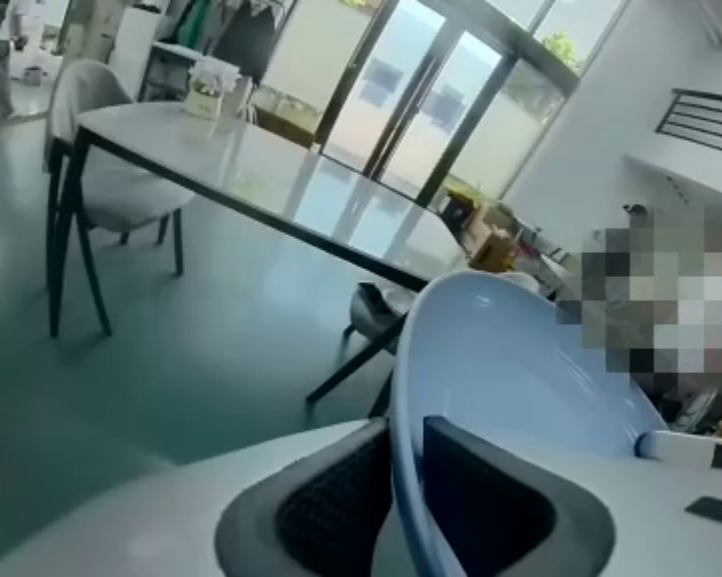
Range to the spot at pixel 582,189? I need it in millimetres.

about 3379 mm

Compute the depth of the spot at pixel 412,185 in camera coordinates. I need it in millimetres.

about 3814 mm

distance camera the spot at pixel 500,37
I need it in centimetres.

about 268.5 cm

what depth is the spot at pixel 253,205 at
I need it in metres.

about 0.597 m

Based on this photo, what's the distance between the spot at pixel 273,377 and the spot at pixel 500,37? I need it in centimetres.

about 414.6 cm

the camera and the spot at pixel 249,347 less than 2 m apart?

yes

